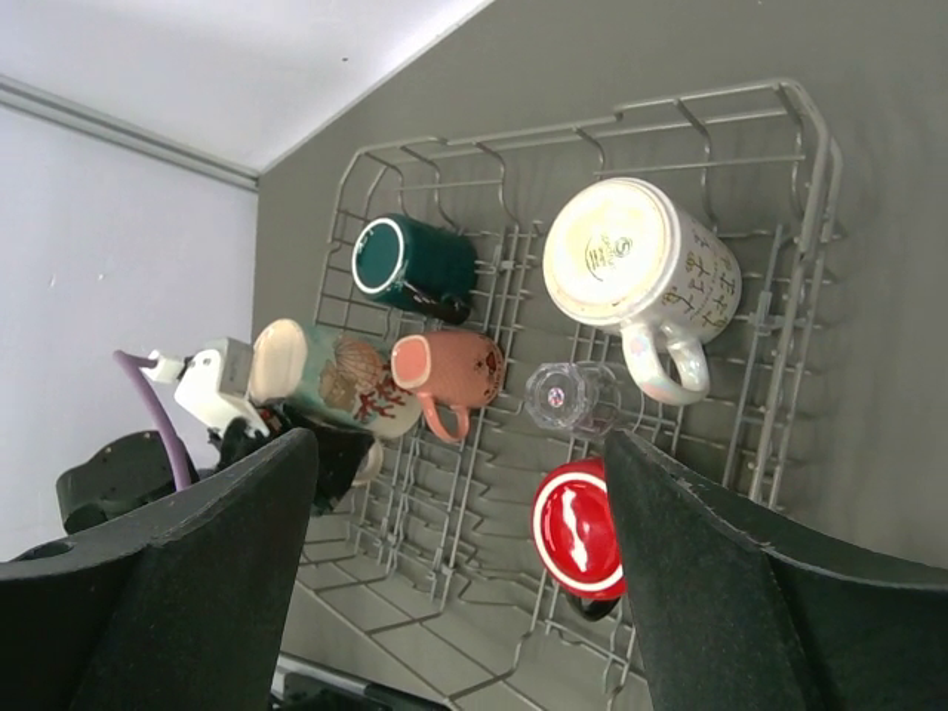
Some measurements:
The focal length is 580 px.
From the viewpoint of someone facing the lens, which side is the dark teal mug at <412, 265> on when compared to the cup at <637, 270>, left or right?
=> right
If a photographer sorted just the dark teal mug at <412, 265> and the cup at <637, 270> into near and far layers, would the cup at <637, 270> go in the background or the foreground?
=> the foreground
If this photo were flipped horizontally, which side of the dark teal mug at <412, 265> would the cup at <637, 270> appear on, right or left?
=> left
